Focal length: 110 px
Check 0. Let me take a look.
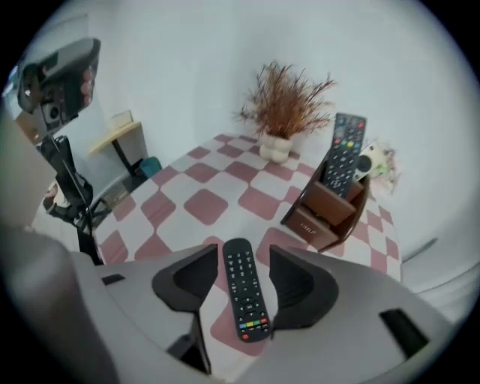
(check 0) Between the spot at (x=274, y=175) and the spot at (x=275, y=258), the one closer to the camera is the spot at (x=275, y=258).
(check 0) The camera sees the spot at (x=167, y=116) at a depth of 23.9in.
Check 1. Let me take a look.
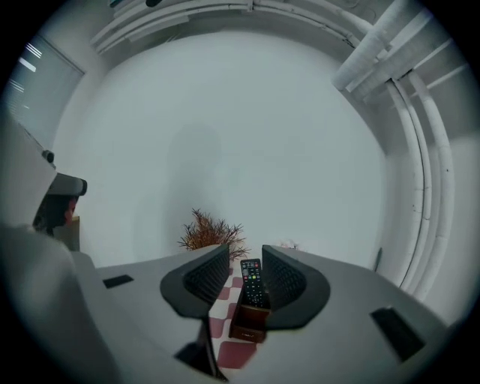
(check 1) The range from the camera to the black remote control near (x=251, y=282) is 9.2in.
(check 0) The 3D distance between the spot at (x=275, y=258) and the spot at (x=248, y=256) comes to 3.4in.
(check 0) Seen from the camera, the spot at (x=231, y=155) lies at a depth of 14.6in.
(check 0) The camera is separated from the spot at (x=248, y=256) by 6.3in.
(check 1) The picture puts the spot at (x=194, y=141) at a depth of 19.1in.
